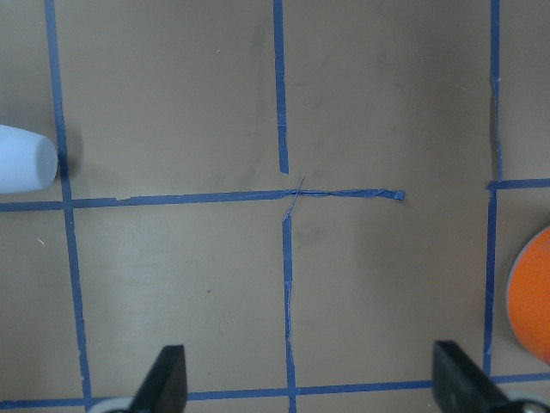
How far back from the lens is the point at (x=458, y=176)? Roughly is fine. 45 cm.
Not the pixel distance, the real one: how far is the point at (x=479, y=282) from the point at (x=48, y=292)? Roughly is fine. 50 cm.
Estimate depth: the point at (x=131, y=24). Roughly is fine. 42 cm.
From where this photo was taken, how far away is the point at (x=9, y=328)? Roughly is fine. 46 cm.
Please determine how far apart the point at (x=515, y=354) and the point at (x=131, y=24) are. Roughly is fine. 58 cm.
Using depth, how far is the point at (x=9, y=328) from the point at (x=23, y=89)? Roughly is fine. 27 cm.
